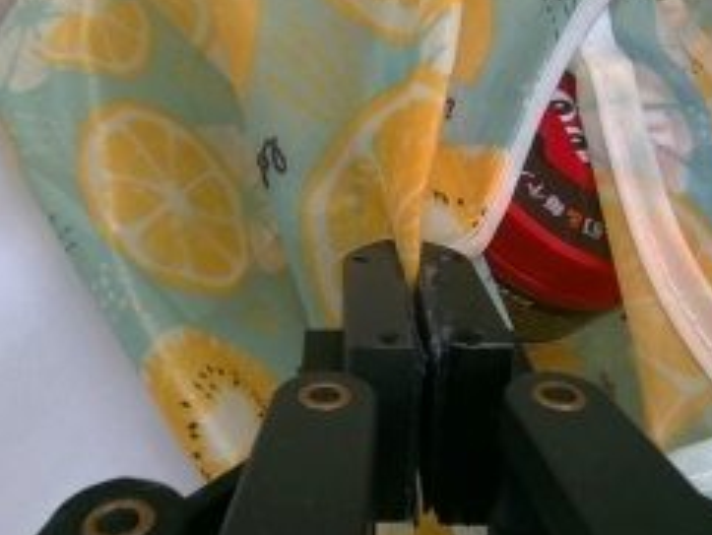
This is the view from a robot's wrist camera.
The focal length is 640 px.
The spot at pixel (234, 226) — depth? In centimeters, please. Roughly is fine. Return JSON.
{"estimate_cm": 16}
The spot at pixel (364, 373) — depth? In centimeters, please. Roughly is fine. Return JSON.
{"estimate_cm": 8}
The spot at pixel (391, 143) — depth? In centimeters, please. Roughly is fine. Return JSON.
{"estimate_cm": 11}
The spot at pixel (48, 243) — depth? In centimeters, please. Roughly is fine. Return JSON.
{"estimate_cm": 16}
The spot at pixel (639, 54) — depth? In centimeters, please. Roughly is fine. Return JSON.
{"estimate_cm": 12}
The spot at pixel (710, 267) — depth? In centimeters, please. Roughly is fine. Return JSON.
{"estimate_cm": 11}
